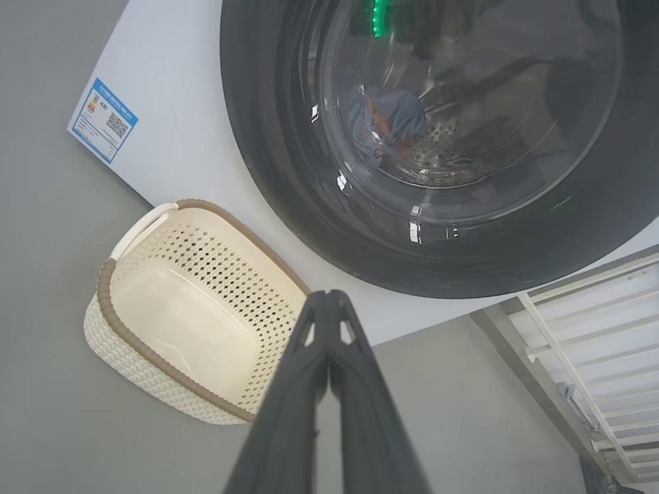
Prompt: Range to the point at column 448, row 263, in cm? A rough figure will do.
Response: Roughly 40cm.

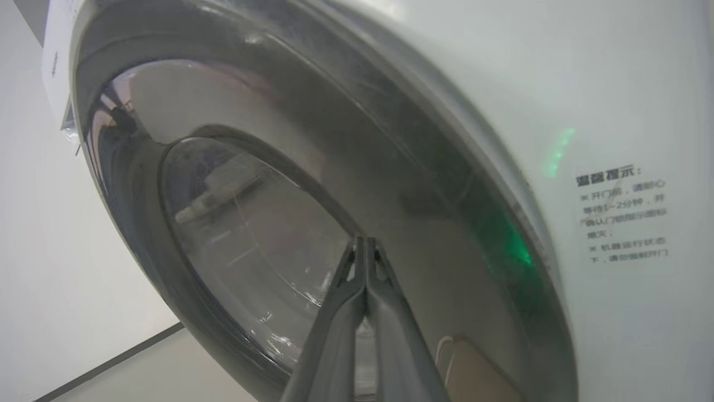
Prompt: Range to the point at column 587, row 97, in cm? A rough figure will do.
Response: Roughly 8cm.

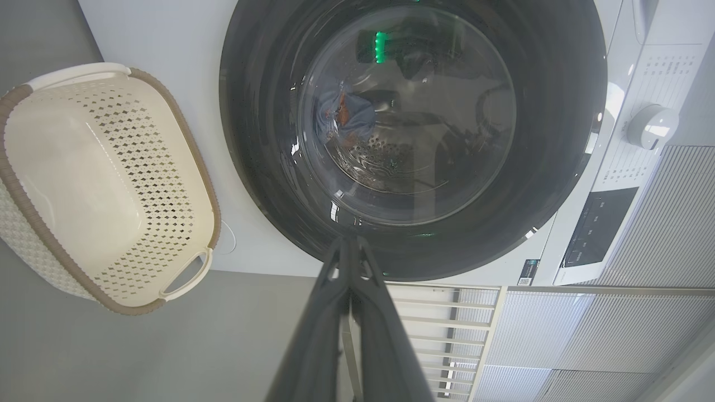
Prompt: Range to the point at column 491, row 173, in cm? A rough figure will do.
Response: Roughly 36cm.

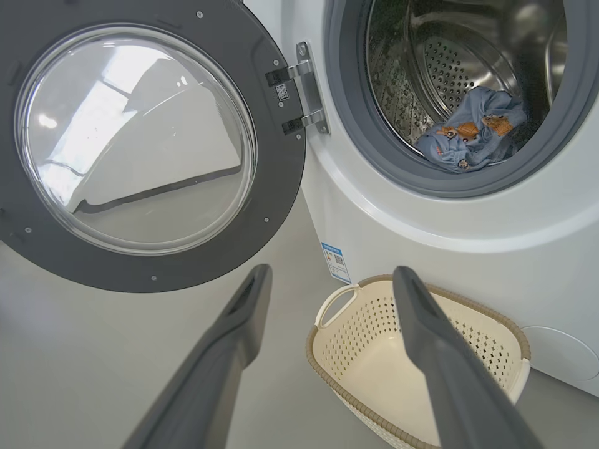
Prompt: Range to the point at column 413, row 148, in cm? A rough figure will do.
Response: Roughly 47cm.

